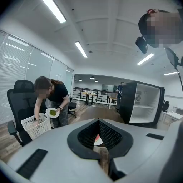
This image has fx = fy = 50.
The depth of the surface at x=113, y=119 is 2.0 ft.
The fridge at x=142, y=104 lies at roughly 1.9 ft from the camera.
Of the surface at x=91, y=46 and the surface at x=146, y=92, nearest the camera position is the surface at x=146, y=92.
As far as I can tell, the surface at x=75, y=47 is 9.0 ft from the camera.
Between the surface at x=86, y=113 and the surface at x=93, y=46, the one that lies farther from the camera is the surface at x=93, y=46.
